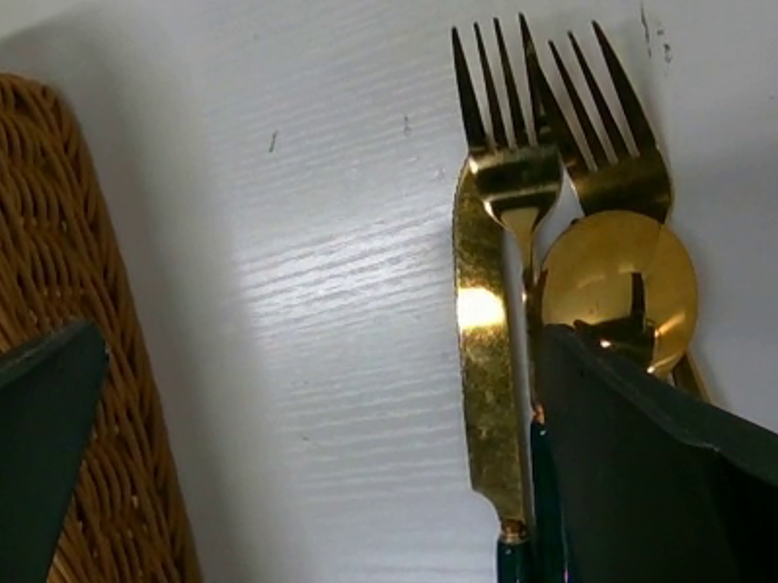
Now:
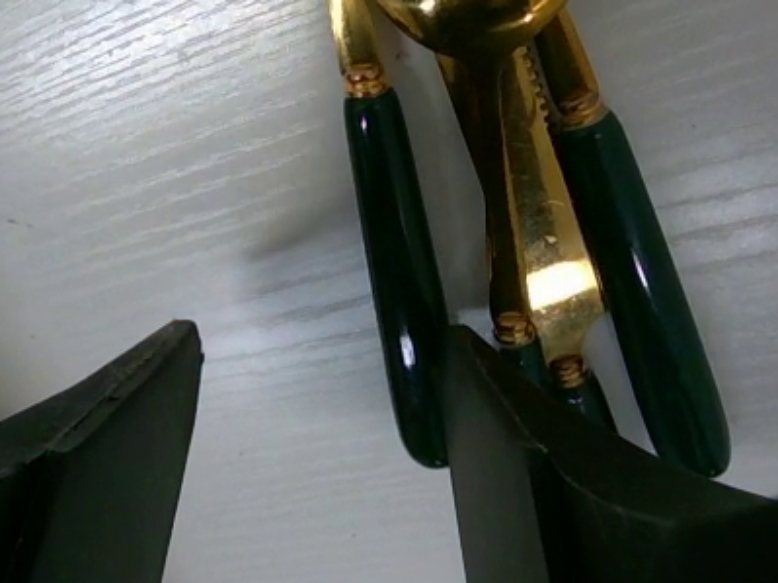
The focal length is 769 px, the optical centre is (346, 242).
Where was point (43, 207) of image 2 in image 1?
[330, 435]
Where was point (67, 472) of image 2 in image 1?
on the gripper
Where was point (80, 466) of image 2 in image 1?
on the gripper
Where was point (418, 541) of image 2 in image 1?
out of view
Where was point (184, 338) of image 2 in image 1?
on the gripper
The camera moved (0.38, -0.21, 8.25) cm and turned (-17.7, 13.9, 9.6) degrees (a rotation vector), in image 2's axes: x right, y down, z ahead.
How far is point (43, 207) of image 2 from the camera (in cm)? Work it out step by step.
Same point in image 1: (330, 435)
Lens distortion: small
With the camera's turn undone = (330, 435) rotated by (17.7, -13.9, -9.6) degrees = (154, 211)
Shift in x = 154 - 43 = 111 px
Pixels from centre = 154 - 346 = -192 px
Depth = (focal length * move right - pixels from centre * move ahead) / shift = (769 * 0.38 - (-192) * 8.25) / 111 = (292.22 - (-1584)) / 111 = 1876.22 / 111 = 16.9 cm
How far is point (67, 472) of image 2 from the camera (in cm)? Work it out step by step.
Same point in image 1: it moves with the camera, so can't triangulate
Depth by eye ≈ 8.1 cm
